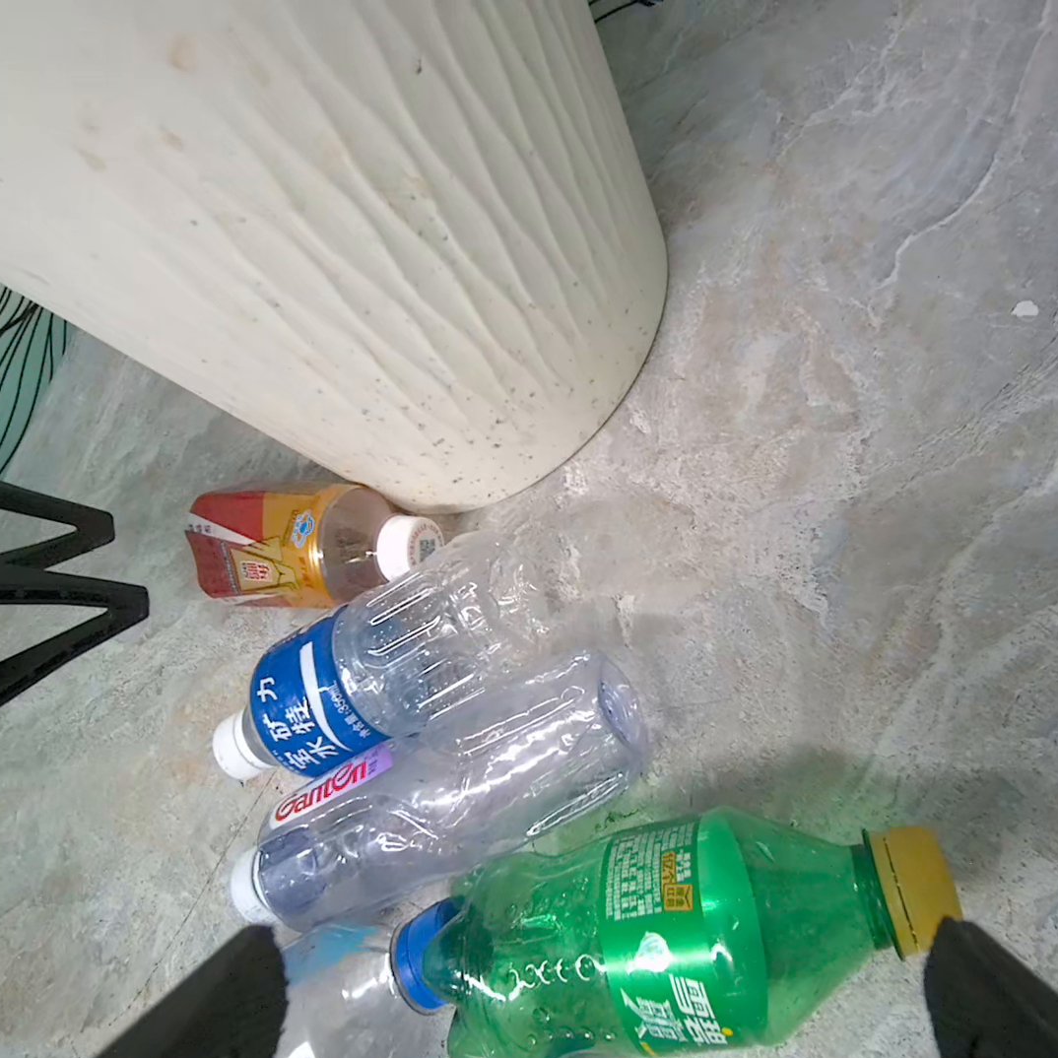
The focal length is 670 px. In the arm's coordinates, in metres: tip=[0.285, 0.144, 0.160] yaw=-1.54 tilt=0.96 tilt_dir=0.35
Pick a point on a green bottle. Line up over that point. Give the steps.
Green bottle: at (664, 942)
Spot straight below the gripper: (744, 935)
Offset right in the image ≈ -0.022 m
Offset up in the image ≈ -0.002 m
Image right, in the arm's axes = (cos(yaw), sin(yaw)) = (cos(-1.54), sin(-1.54)) = (0.031, -1.000)
Image up, in the arm's axes = (-sin(yaw), cos(yaw)) = (1.000, 0.031)
Move = offset right * image right + offset up * image up = -0.022 * (0.031, -1.000) + (-0.002) * (1.000, 0.031) = (-0.003, 0.022) m
Target = tip + move = (0.285, 0.144) + (-0.003, 0.022) = (0.282, 0.166) m
Length of the move = sqrt((-0.003)^2 + 0.022^2) = 0.022 m
Lined up before the move (within 0.02 m)? 0.022 >= 0.02, so no
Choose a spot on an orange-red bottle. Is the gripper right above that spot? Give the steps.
Orange-red bottle: at (290, 548)
Spot straight below the gripper: (744, 935)
Offset right in the image ≈ -0.204 m
Offset up in the image ≈ 0.151 m
Image right, in the arm's axes = (cos(yaw), sin(yaw)) = (cos(-1.54), sin(-1.54)) = (0.031, -1.000)
Image up, in the arm's axes = (-sin(yaw), cos(yaw)) = (1.000, 0.031)
Move = offset right * image right + offset up * image up = -0.204 * (0.031, -1.000) + 0.151 * (1.000, 0.031) = (0.145, 0.209) m
Target = tip + move = (0.285, 0.144) + (0.145, 0.209) = (0.430, 0.353) m
Length of the move = sqrt(0.145^2 + 0.209^2) = 0.254 m
Lined up (within 0.02 m)? 0.254 >= 0.02, so no
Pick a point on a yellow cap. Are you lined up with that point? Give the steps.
Yellow cap: at (913, 872)
Spot straight below the gripper: (744, 935)
Offset right in the image ≈ 0.042 m
Offset up in the image ≈ 0.014 m
Image right, in the arm's axes = (cos(yaw), sin(yaw)) = (cos(-1.54), sin(-1.54)) = (0.031, -1.000)
Image up, in the arm's axes = (-sin(yaw), cos(yaw)) = (1.000, 0.031)
Move = offset right * image right + offset up * image up = 0.042 * (0.031, -1.000) + 0.014 * (1.000, 0.031) = (0.015, -0.042) m
Target = tip + move = (0.285, 0.144) + (0.015, -0.042) = (0.300, 0.102) m
Length of the move = sqrt(0.015^2 + (-0.042)^2) = 0.045 m
Lined up (within 0.02 m)? 0.045 >= 0.02, so no
